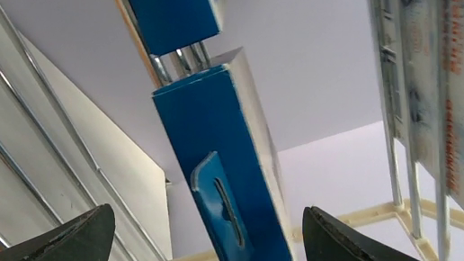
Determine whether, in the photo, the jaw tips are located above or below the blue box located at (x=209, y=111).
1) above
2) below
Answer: 2) below
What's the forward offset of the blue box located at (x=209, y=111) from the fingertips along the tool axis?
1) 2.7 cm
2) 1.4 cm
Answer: 1) 2.7 cm
